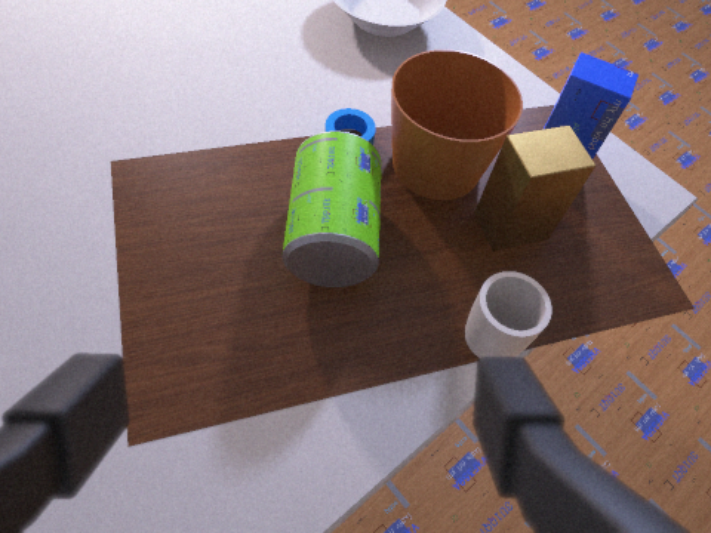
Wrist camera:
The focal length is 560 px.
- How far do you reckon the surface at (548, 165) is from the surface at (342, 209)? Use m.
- ~0.159 meters
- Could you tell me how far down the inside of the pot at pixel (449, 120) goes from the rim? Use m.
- ~0.088 meters
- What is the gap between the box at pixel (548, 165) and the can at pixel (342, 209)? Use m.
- ~0.091 meters
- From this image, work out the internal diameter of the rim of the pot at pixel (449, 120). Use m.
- ~0.109 meters
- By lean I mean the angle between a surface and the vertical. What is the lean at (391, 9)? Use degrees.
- ~90°
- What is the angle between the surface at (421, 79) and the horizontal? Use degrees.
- ~82°
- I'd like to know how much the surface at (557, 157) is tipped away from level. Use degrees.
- ~0°
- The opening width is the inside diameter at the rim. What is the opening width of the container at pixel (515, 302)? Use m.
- ~0.044 meters
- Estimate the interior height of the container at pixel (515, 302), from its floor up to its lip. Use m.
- ~0.055 meters
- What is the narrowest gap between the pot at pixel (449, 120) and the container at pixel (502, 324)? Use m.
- ~0.105 meters
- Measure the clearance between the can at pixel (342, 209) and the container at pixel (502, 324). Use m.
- ~0.079 meters
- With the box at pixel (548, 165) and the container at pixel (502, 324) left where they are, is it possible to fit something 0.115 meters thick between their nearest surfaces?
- no
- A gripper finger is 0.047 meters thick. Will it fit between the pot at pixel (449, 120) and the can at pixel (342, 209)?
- no
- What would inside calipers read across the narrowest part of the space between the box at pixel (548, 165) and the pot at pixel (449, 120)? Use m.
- ~0.009 meters
